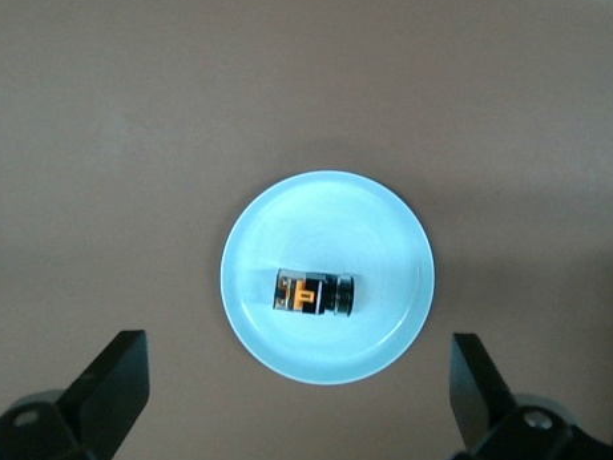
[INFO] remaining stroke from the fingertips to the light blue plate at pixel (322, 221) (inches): 12
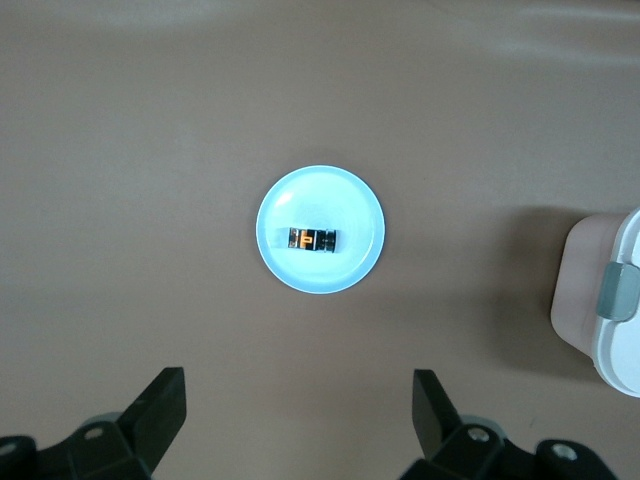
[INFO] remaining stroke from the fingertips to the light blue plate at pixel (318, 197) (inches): 16
